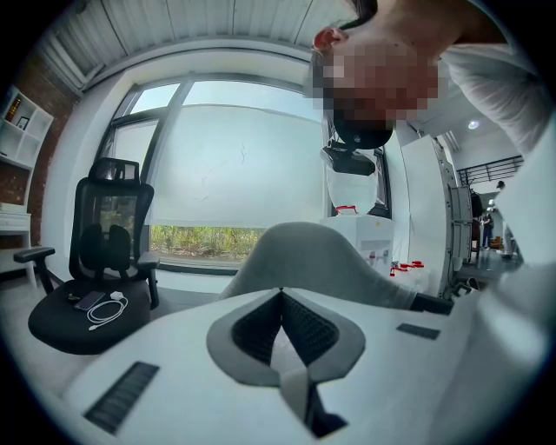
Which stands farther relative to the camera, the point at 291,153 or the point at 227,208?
the point at 291,153

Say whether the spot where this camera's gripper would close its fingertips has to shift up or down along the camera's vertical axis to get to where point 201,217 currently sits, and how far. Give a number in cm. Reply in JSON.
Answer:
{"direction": "up", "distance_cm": 9.5}

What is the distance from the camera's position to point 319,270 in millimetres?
315

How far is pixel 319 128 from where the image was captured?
1.255 meters

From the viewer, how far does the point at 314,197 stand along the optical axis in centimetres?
120.7

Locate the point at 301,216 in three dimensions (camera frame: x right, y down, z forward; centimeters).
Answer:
(22.1, -5.4, 117.0)

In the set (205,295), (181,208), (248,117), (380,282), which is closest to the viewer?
(380,282)

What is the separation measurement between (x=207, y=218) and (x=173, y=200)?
1.155 ft

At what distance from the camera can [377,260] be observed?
0.485 m

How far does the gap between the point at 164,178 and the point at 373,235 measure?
5.037 feet

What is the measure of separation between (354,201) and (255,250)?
0.524 meters

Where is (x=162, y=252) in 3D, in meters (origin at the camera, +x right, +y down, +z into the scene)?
(-1.034, 0.266, 0.934)

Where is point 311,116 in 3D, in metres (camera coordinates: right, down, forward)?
(0.392, -1.227, 1.246)

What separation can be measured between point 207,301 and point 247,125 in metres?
1.486

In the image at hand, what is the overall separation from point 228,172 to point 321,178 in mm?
869

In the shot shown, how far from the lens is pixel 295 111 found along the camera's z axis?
120.6 centimetres

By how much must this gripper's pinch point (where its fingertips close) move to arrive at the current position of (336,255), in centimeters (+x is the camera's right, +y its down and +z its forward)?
(15.3, 3.5, 22.4)

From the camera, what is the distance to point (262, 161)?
1.108 m

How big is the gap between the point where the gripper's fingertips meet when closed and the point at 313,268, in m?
0.230

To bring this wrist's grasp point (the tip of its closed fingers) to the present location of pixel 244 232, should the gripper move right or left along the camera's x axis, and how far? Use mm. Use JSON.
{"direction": "left", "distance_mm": 284}

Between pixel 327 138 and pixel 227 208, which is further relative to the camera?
pixel 327 138

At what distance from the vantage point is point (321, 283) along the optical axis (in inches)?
12.09

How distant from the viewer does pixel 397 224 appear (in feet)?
4.109

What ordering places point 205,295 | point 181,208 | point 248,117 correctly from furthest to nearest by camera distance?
point 248,117
point 181,208
point 205,295

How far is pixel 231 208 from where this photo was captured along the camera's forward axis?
1.039 metres

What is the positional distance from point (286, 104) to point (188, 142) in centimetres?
111.9

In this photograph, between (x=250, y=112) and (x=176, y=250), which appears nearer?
(x=176, y=250)
